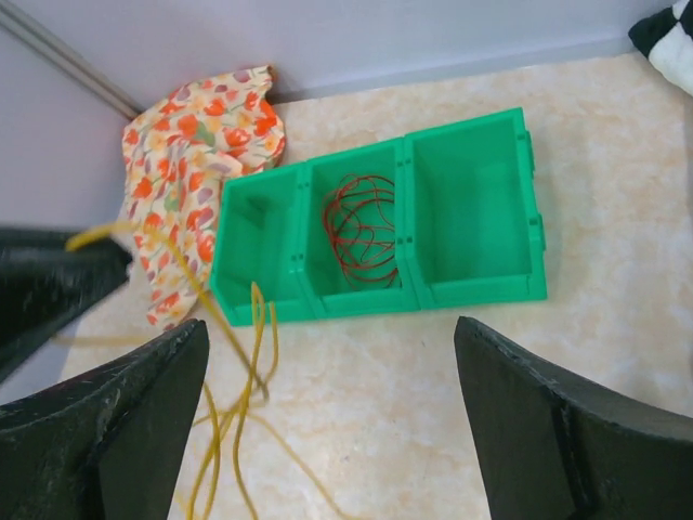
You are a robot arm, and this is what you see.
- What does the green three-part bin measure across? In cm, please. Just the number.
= 18.2
